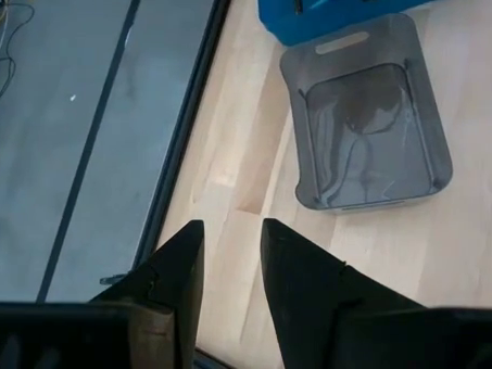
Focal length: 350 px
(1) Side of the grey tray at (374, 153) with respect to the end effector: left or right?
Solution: Right, I think.
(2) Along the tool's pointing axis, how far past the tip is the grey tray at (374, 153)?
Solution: The grey tray at (374, 153): 30.2 centimeters.
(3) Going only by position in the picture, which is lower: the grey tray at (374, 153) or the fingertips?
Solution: In the picture, the fingertips appear lower than the grey tray at (374, 153).
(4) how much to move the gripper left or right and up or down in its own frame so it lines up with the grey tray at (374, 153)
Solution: The gripper should go 19.2 centimeters to the right and 6.0 centimeters down.
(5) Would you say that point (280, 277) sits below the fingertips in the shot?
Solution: Yes.
